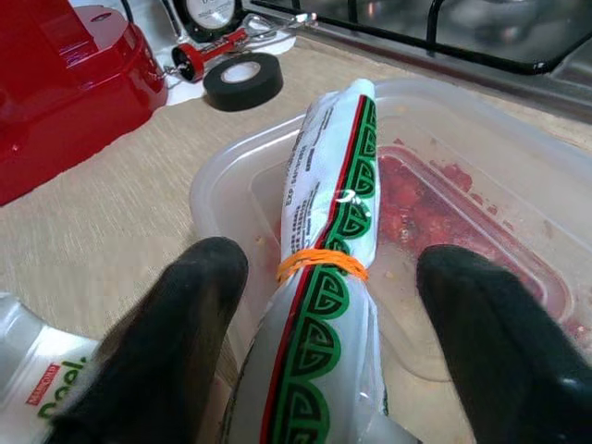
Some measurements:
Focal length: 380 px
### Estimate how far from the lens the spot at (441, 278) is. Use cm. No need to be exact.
approximately 9 cm

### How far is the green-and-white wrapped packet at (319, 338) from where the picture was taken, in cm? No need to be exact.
approximately 9 cm

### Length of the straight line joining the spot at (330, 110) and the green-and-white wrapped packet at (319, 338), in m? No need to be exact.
approximately 0.10 m

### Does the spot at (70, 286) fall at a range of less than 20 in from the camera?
yes

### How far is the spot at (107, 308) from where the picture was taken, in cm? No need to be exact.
approximately 22 cm

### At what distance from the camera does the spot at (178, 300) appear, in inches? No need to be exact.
approximately 3 in

